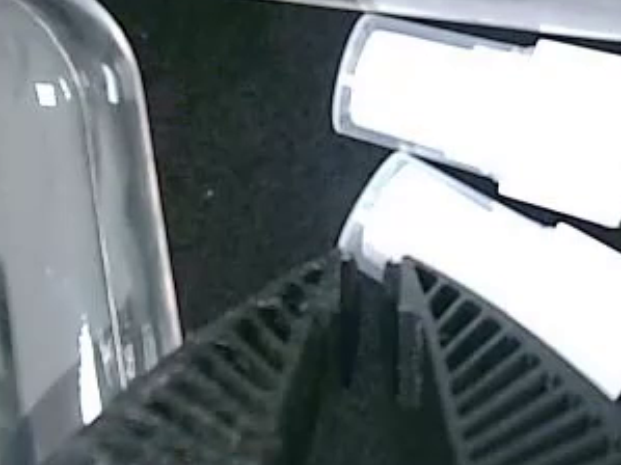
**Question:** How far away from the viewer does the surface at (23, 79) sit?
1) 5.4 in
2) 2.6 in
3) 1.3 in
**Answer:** 1

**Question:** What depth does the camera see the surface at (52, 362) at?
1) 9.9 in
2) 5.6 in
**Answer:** 2

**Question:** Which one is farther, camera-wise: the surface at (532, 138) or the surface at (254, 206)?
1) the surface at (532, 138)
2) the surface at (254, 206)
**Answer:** 2

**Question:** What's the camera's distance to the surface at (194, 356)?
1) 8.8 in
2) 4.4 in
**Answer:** 2

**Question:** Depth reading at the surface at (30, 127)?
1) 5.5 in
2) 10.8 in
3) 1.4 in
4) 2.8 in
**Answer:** 1

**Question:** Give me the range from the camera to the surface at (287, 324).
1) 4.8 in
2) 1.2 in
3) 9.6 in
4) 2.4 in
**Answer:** 1

